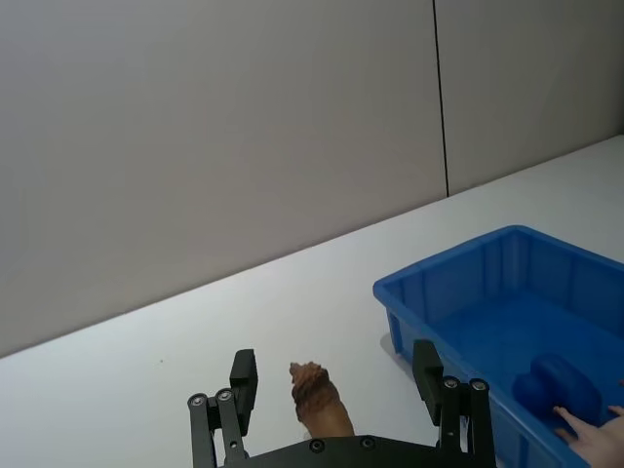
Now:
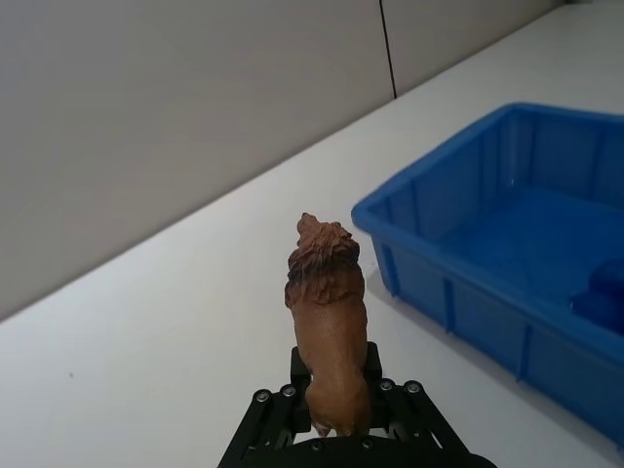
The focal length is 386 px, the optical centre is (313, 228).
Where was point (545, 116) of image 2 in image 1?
[537, 240]
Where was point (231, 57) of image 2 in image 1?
[316, 153]
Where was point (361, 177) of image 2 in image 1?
[399, 259]
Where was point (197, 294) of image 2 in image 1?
[257, 324]
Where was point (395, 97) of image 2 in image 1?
[447, 195]
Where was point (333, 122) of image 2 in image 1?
[389, 209]
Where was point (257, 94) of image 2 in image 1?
[331, 181]
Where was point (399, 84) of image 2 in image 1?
[452, 184]
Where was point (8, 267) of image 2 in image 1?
[133, 277]
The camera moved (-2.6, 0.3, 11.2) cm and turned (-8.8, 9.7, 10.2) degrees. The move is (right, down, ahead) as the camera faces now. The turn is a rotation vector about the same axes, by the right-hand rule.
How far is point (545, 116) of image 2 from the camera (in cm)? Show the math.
Match in image 1: (537, 240)
Lens distortion: small
With the camera's turn undone = (537, 240) rotated by (8.8, -9.7, -10.2) degrees = (453, 150)
Disparity in x = 453 − 545 = -92 px
Pixels from centre = 453 − 313 = 140 px
Depth = (focal length × move right − pixels from centre × move ahead) / disparity = (386 × (-2.6) − 140 × 11.2) / (-92) = (-1003.6 − 1568) / (-92) = -2571.6 / (-92) = 28.0 cm
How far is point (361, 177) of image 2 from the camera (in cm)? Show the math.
Match in image 1: (399, 259)
Lens distortion: small
With the camera's turn undone = (399, 259) rotated by (8.8, -9.7, -10.2) degrees = (331, 190)
Disparity in x = 331 − 361 = -30 px
Pixels from centre = 331 − 313 = 18 px
Depth = (focal length × move right − pixels from centre × move ahead) / disparity = (386 × (-2.6) − 18 × 11.2) / (-30) = (-1003.6 − 201.6) / (-30) = -1205.2 / (-30) = 40.2 cm
